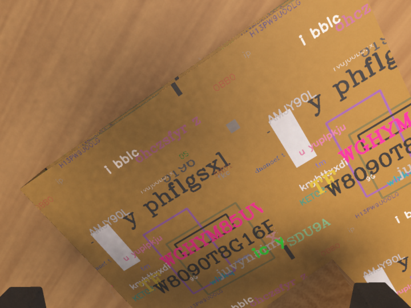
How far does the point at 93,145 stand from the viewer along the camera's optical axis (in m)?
0.124

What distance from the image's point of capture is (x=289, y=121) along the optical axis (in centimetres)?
12.3

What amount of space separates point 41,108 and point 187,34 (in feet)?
0.233

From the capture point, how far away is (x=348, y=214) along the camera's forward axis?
0.136m

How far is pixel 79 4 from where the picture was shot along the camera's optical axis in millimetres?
128

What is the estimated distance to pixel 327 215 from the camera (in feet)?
0.447

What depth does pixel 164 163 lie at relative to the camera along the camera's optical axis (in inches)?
4.99

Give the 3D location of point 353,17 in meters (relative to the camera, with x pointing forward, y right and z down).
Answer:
(0.111, 0.051, -0.047)

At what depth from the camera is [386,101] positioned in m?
0.121

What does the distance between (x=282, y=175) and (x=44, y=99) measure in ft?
0.348

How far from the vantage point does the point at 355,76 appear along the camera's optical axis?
11.8cm

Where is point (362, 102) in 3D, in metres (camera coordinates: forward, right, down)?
(0.121, 0.059, -0.019)

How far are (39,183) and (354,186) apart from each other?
0.416 ft

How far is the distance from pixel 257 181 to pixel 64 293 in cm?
12.3

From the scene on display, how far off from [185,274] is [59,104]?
9.3cm

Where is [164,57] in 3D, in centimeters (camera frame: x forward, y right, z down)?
(13.6, -1.7, -4.1)

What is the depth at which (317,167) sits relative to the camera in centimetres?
12.9
